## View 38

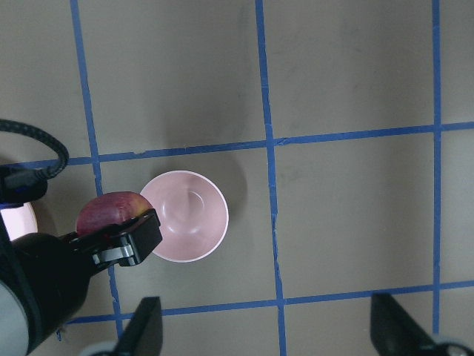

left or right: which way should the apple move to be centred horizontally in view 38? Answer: Right.
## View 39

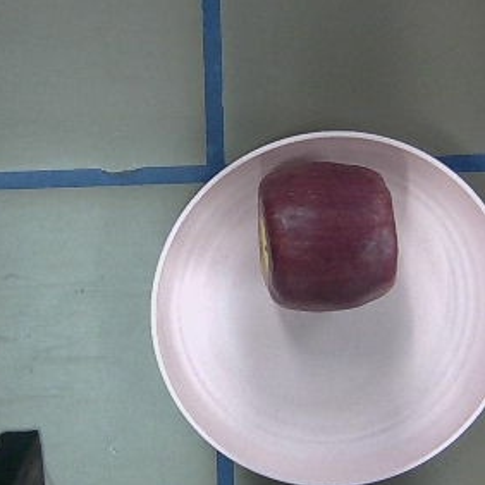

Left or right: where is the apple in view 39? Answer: Right.
